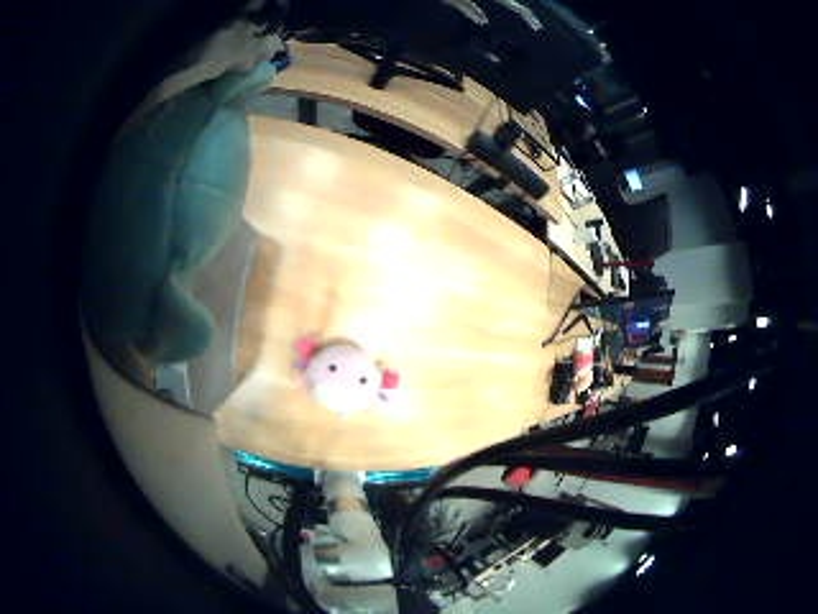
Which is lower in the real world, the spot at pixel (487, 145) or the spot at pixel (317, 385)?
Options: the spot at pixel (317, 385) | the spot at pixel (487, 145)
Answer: the spot at pixel (317, 385)
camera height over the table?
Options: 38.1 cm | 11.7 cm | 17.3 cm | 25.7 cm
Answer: 38.1 cm
